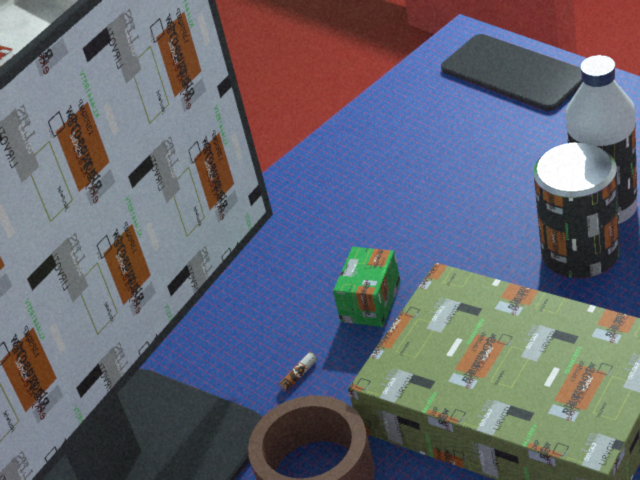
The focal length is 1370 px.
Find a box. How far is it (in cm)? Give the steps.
Pixel: (367, 286)
Edge pixels: (362, 324), (371, 248)
Span in the image = sqrt((371 - 362)^2 + (324 - 248)^2) = 77 px
Actual span: about 7.3 cm
Distance = focal length * actual span / span in the image = 1370 * 7.3 / 77 = 129.9 cm
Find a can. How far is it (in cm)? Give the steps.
Pixel: (577, 210)
Edge pixels: (573, 143), (580, 277)
Span in the image = sqrt((580 - 573)^2 + (277 - 143)^2) = 134 px
Actual span: about 12.5 cm
Distance = focal length * actual span / span in the image = 1370 * 12.5 / 134 = 127.8 cm
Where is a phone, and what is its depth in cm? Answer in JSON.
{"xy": [514, 72], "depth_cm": 152.0}
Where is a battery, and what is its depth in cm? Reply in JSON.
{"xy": [297, 372], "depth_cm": 124.5}
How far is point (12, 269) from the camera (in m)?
0.994
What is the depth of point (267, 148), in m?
2.898
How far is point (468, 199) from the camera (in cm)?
139.1
